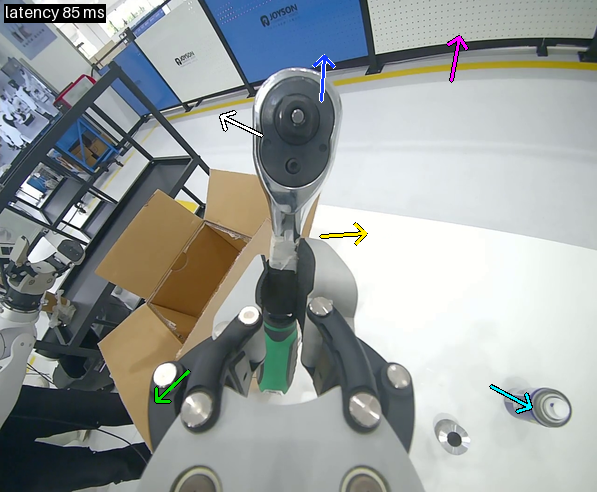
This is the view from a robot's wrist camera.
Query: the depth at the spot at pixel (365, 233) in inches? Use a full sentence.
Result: The spot at pixel (365, 233) sits 20.7 inches from the camera.
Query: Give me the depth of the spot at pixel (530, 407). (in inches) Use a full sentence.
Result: The z-distance from the camera to the spot at pixel (530, 407) is 10.1 inches.
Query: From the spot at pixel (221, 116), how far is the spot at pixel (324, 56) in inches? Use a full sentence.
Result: The actual distance between the spot at pixel (221, 116) and the spot at pixel (324, 56) is close to 55.3 inches.
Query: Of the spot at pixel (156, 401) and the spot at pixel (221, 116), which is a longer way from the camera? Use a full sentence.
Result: Of the two, the spot at pixel (156, 401) and the spot at pixel (221, 116), the farther is the spot at pixel (221, 116).
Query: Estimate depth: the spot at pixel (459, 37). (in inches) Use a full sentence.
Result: The distance between the lens and the spot at pixel (459, 37) is 57.8 inches.
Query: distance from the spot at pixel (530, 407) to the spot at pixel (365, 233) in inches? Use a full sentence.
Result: As the crow flies, the spot at pixel (530, 407) to the spot at pixel (365, 233) is 14.9 inches.
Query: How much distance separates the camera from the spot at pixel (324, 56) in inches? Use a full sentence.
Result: The spot at pixel (324, 56) appears at a camera distance of 81.9 inches.
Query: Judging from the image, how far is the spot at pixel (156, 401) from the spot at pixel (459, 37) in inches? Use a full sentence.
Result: The spot at pixel (156, 401) and the spot at pixel (459, 37) sit about 97.9 inches from each other.
